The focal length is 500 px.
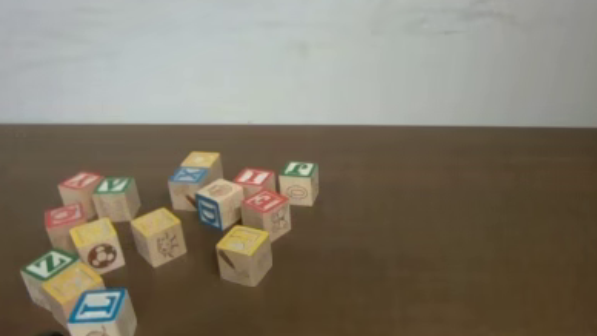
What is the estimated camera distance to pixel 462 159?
1.752ft

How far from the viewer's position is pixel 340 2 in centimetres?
56.2

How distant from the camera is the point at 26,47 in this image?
2.103ft

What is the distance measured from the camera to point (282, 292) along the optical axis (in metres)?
0.36

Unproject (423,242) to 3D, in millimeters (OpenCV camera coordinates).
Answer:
(103, 61, 405)

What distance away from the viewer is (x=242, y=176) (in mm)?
459

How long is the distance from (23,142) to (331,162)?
391 millimetres

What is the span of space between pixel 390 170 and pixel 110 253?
0.28m

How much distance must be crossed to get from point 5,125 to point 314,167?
18.76 inches

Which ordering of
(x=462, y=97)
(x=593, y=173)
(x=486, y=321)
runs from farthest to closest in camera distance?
(x=462, y=97) > (x=593, y=173) > (x=486, y=321)

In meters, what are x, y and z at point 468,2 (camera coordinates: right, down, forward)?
(0.187, -0.181, 0.544)

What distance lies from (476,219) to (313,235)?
144 millimetres

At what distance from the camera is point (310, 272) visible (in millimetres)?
382

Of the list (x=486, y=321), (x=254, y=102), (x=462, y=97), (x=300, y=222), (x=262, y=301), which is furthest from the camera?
(x=254, y=102)

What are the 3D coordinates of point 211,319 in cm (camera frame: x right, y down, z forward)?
(-5.9, 10.4, 34.3)

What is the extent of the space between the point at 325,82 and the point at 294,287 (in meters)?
0.31

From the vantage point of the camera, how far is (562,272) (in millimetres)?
363

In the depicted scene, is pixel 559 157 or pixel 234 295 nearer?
pixel 234 295

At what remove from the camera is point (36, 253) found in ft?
1.39

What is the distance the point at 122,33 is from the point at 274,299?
0.41 meters

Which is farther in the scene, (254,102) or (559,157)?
(254,102)

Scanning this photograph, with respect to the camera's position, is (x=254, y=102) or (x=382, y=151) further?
(x=254, y=102)

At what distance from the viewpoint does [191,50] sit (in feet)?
2.01
